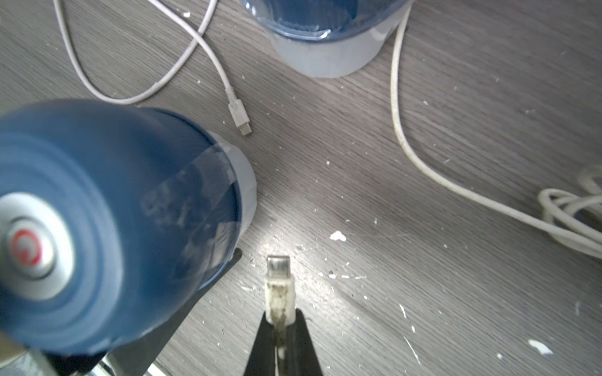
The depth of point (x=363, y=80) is 15.1 centimetres.
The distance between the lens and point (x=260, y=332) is 7.8 centimetres.
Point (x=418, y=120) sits 14.7 centimetres from the camera.
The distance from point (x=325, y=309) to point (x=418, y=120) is 13.9 centimetres.
